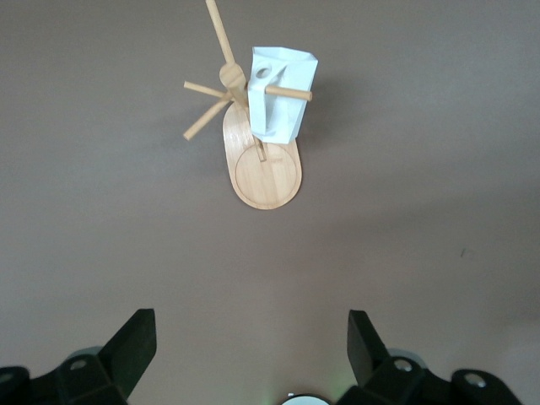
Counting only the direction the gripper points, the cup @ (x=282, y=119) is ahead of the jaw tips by 24.3 cm.
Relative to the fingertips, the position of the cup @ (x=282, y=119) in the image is higher.
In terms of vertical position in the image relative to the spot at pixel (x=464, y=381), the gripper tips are further up.
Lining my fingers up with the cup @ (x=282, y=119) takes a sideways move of 2.1 cm right.
